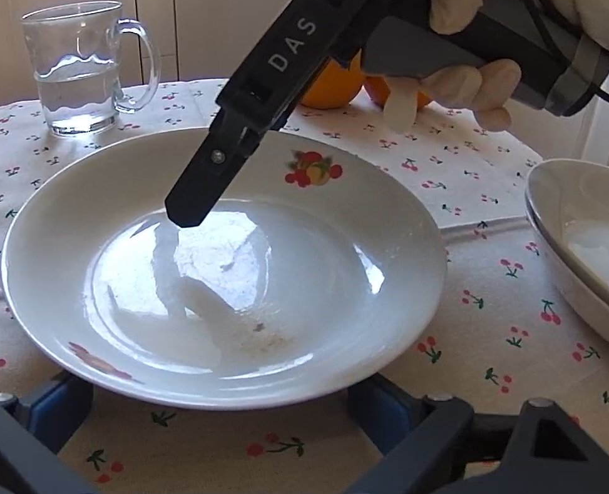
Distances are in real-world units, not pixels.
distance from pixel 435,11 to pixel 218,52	98.5 centimetres
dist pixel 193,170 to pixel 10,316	10.2 centimetres
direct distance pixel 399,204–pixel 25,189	22.2 centimetres
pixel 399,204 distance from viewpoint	21.0 centimetres
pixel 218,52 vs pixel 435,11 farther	pixel 218,52
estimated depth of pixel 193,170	17.0 centimetres
